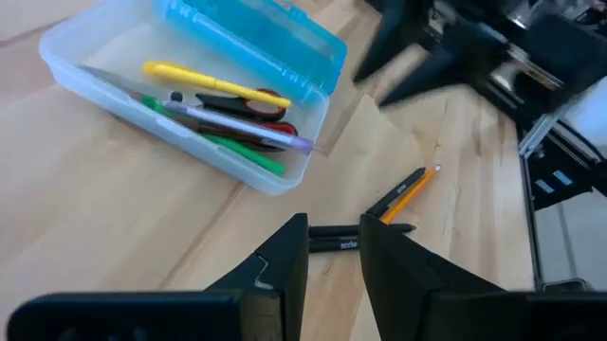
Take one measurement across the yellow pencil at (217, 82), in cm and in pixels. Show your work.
Physical size ≈ 13.5 cm
Endpoints: (144, 64), (288, 101)
Size in the image = √((288 − 144)² + (101 − 64)²) = 149 px
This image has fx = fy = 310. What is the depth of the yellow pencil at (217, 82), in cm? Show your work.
Distance from the camera = focal length × physical size / size in the image = 310 × 13.5 / 149 = 28.1 cm
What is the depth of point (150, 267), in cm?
21.5
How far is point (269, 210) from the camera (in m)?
0.278
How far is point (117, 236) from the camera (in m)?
0.215
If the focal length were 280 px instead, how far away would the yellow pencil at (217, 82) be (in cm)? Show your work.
Distance from the camera = focal length × physical size / size in the image = 280 × 13.5 / 149 = 25.4 cm
